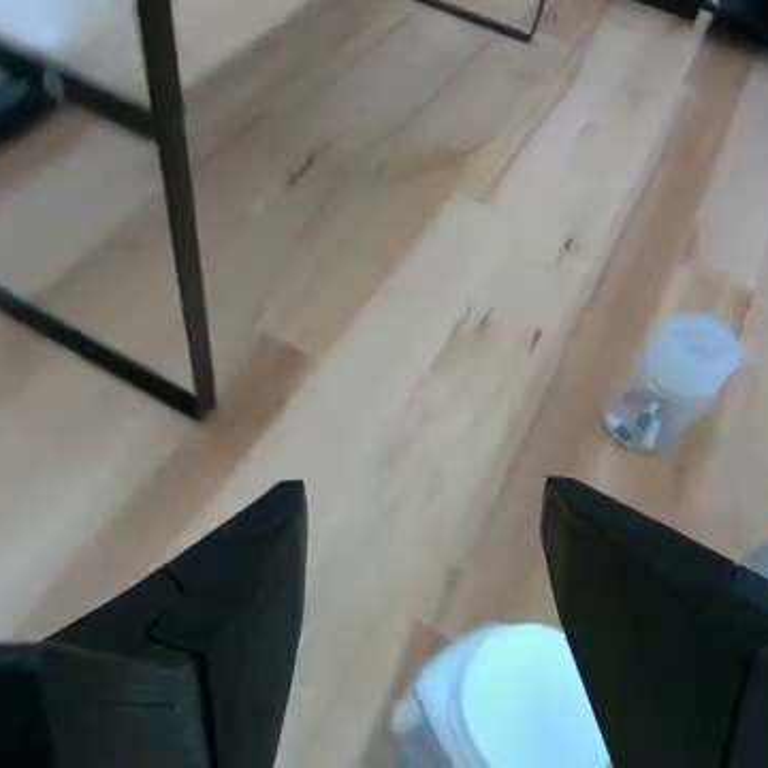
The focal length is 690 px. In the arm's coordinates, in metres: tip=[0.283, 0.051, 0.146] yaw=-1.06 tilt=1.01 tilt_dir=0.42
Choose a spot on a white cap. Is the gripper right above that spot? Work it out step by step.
White cap: pixel (692, 359)
Going straight down, the gripper lands at: (322, 728)
Error right in the picture ≈ 0.135 m
Error up in the picture ≈ 0.125 m
Picture right, in the arm's axes = (cos(yaw), sin(yaw)) = (cos(-1.06), sin(-1.06)) = (0.489, -0.872)
Picture up, in the arm's axes = (-sin(yaw), cos(yaw)) = (0.872, 0.489)
Move = error right × picture right + error up × picture up = 0.135 × (0.489, -0.872) + 0.125 × (0.872, 0.489) = (0.175, -0.057) m
New position = tip + move = (0.283, 0.051) + (0.175, -0.057) = (0.458, -0.006) m
Distance to move = √(0.175² + (-0.057)²) = 0.184 m
Lined up (within 0.02 m)? 0.184 ≥ 0.02, so no
